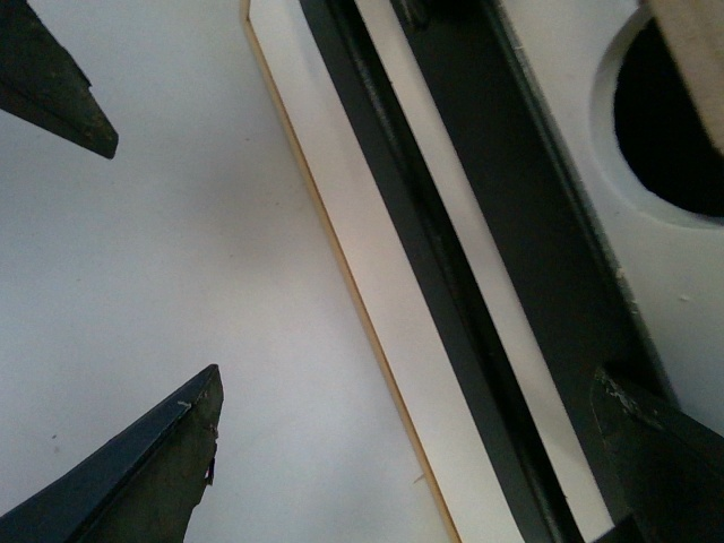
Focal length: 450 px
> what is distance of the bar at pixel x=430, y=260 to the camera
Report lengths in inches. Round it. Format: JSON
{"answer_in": 4}
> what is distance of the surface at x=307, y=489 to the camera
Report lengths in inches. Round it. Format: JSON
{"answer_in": 9}
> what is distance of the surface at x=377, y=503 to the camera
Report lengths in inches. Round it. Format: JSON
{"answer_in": 10}
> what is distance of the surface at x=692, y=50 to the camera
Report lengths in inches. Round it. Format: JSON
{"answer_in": 3}
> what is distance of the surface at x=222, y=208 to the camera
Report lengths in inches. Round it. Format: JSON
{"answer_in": 10}
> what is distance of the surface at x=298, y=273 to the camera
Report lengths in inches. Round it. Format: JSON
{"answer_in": 10}
